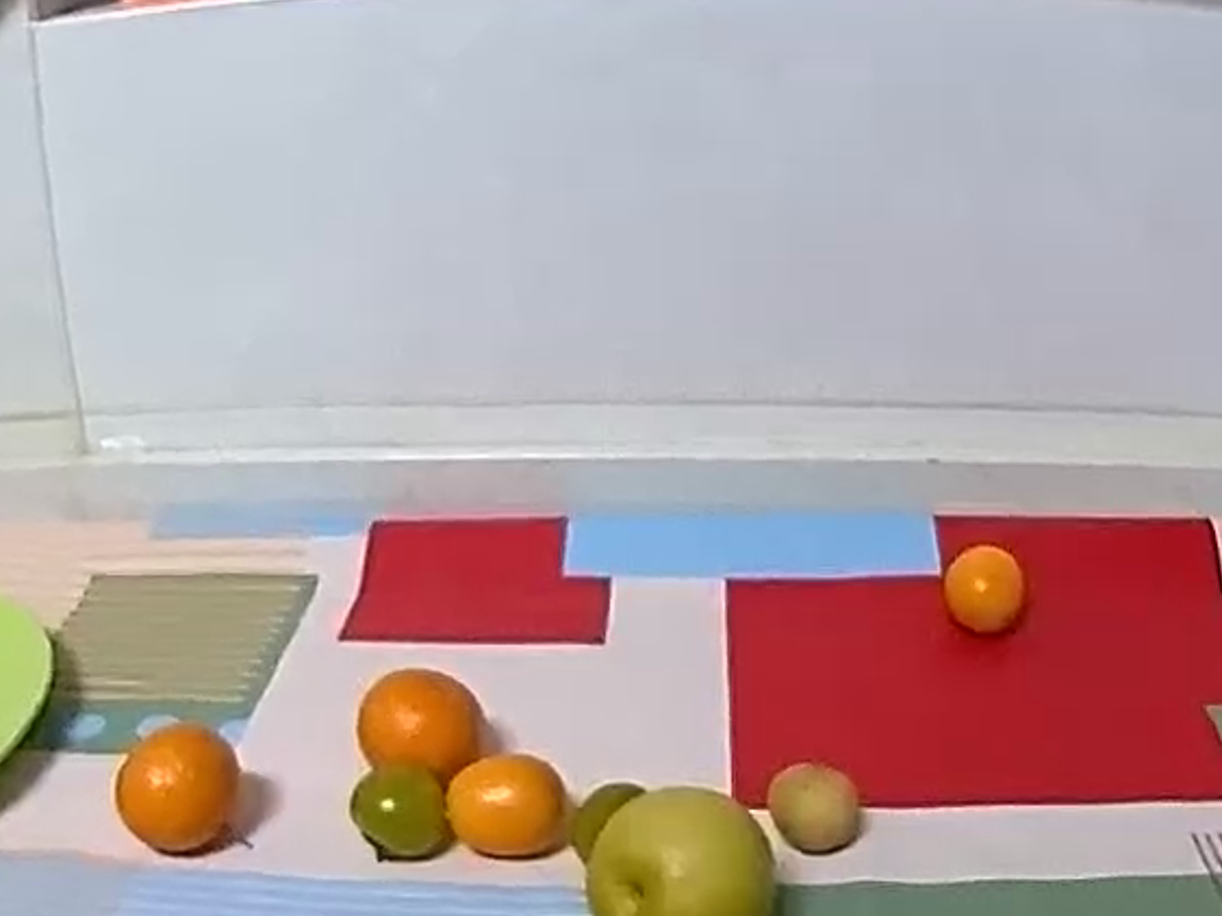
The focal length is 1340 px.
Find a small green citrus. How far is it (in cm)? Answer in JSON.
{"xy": [398, 808], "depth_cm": 38.7}
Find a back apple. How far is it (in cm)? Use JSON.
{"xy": [680, 878], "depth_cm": 33.2}
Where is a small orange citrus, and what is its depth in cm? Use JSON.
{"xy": [511, 802], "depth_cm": 38.6}
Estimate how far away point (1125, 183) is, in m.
0.519
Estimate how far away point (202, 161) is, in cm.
53.5
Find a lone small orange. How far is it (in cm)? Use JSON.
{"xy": [986, 589], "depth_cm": 49.8}
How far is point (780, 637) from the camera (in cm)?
51.3
